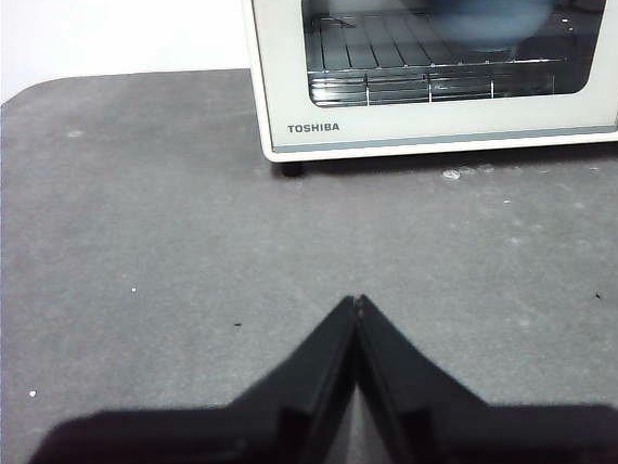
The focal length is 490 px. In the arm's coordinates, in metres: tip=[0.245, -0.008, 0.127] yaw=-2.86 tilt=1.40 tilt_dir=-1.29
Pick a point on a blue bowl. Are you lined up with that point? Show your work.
Blue bowl: at (490, 16)
Spot straight below the gripper: below the picture
Error right in the picture ~ 0.098 m
Error up in the picture ~ 0.291 m
Picture right, in the arm's axes = (cos(yaw), sin(yaw)) = (cos(-2.86), sin(-2.86)) = (-0.961, -0.278)
Picture up, in the arm's axes = (-sin(yaw), cos(yaw)) = (0.278, -0.961)
Move = error right * picture right + error up * picture up = 0.098 * (-0.961, -0.278) + 0.291 * (0.278, -0.961) = (-0.013, -0.307) m
Target = tip + move = (0.245, -0.008) + (-0.013, -0.307) = (0.232, -0.315) m
Length of the move = sqrt((-0.013)**2 + (-0.307)**2) = 0.307 m
Lined up (within 0.02 m)? 0.307 >= 0.02, so no
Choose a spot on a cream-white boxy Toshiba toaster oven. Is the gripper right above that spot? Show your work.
Cream-white boxy Toshiba toaster oven: at (449, 56)
Spot straight below the gripper: below the picture
Error right in the picture ~ 0.071 m
Error up in the picture ~ 0.293 m
Picture right, in the arm's axes = (cos(yaw), sin(yaw)) = (cos(-2.86), sin(-2.86)) = (-0.961, -0.278)
Picture up, in the arm's axes = (-sin(yaw), cos(yaw)) = (0.278, -0.961)
Move = error right * picture right + error up * picture up = 0.071 * (-0.961, -0.278) + 0.293 * (0.278, -0.961) = (0.013, -0.301) m
Target = tip + move = (0.245, -0.008) + (0.013, -0.301) = (0.258, -0.309) m
Length of the move = sqrt(0.013**2 + (-0.301)**2) = 0.301 m
Lined up (within 0.02 m)? 0.301 >= 0.02, so no
